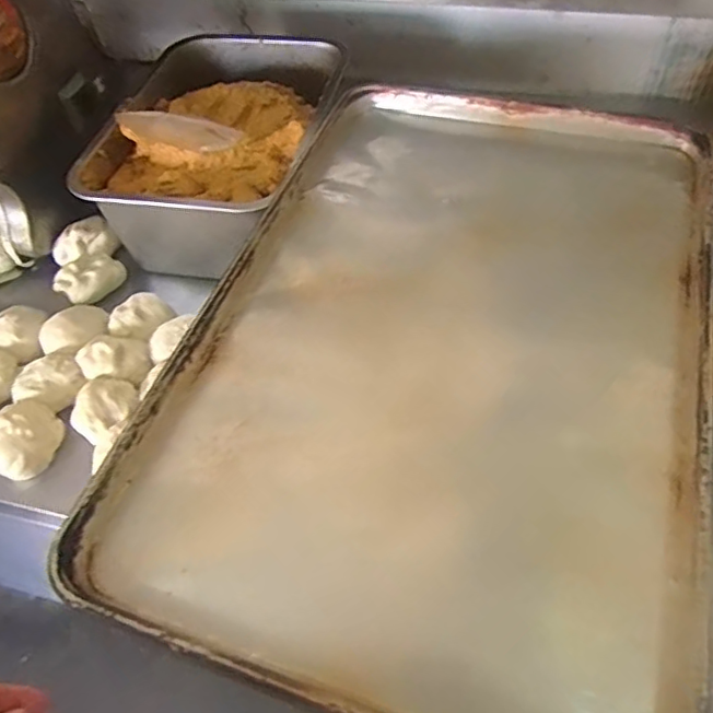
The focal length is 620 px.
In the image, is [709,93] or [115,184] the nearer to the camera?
[115,184]

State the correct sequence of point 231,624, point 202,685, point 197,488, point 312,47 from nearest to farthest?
point 231,624 < point 197,488 < point 312,47 < point 202,685

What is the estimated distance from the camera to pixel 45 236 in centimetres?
78.5

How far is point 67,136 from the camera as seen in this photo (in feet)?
2.60

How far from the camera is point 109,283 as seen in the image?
77.4 centimetres

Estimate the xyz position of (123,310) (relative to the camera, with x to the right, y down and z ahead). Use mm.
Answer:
(-263, -54, 715)

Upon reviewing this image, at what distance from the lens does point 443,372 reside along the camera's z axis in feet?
1.67

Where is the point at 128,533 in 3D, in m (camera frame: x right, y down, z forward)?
(-0.159, 0.122, 0.456)

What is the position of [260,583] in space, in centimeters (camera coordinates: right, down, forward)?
(-6.3, 14.9, 43.0)

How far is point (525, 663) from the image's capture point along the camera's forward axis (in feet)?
1.29

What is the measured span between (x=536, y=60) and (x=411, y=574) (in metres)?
0.86

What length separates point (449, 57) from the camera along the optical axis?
985 millimetres

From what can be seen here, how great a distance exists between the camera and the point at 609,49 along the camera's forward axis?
3.016 ft

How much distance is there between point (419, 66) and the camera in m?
1.00

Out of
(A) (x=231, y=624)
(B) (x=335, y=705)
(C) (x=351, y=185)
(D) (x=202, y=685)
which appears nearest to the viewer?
(B) (x=335, y=705)

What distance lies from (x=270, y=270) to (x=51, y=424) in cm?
28.2

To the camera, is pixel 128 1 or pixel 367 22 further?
pixel 128 1

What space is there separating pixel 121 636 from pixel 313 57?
1.14 m

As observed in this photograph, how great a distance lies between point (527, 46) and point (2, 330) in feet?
2.77

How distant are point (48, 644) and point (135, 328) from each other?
89.4cm

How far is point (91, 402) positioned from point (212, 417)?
212 millimetres

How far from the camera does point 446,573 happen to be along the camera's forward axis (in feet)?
1.42

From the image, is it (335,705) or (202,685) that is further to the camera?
(202,685)
